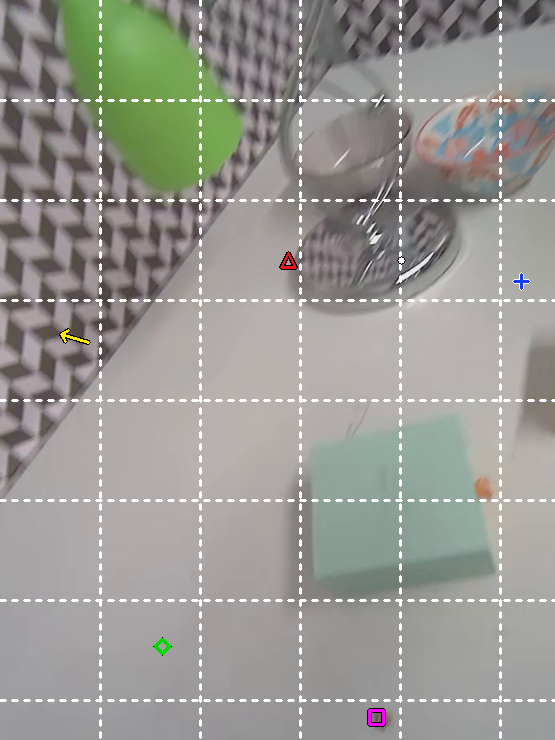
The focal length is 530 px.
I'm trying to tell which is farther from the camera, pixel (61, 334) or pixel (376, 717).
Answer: Pixel (61, 334).
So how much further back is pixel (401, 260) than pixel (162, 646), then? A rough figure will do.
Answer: Approx. 16 cm.
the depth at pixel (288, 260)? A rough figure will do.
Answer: Approx. 64 cm.
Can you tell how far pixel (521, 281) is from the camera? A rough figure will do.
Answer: Approx. 46 cm.
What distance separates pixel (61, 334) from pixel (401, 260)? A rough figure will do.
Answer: Approx. 34 cm.
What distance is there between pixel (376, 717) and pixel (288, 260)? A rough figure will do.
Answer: Approx. 49 cm.
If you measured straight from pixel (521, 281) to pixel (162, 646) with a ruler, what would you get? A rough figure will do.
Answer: Approx. 39 cm.
